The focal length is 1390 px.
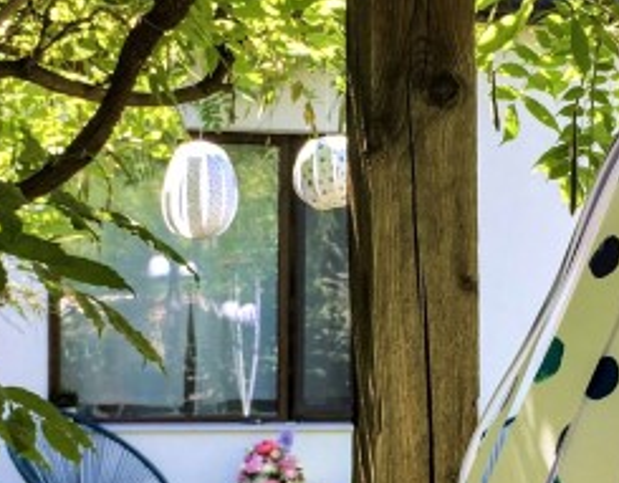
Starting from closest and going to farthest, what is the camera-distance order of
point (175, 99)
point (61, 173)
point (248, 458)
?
point (61, 173), point (175, 99), point (248, 458)

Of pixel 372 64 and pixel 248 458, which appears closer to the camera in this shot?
pixel 372 64

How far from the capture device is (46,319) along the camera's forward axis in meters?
8.21

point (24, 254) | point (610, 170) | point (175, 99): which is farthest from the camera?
point (175, 99)

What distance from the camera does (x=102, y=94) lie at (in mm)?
1859

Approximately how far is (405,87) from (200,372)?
7.23m

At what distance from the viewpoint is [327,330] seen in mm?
8579

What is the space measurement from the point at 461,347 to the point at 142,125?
2.21 meters

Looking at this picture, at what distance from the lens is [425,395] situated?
1.39 metres

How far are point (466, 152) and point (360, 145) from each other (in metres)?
0.11

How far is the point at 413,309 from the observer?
4.57 feet

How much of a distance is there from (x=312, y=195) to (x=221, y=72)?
10.6 ft

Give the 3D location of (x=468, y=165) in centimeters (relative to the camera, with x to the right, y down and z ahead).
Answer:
(16, -8, 141)

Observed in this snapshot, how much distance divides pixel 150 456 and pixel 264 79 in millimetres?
5577

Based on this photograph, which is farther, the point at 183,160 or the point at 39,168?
the point at 183,160

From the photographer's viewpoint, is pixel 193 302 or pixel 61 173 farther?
pixel 193 302

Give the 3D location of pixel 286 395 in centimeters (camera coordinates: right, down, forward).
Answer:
(-14, 94, 846)

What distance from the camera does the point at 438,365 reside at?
4.59 feet

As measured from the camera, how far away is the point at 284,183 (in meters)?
8.55

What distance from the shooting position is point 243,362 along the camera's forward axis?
8.56m

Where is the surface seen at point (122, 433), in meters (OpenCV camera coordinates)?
(-1.12, 1.15, 8.33)

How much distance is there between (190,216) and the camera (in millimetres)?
5616

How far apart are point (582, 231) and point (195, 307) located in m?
7.64
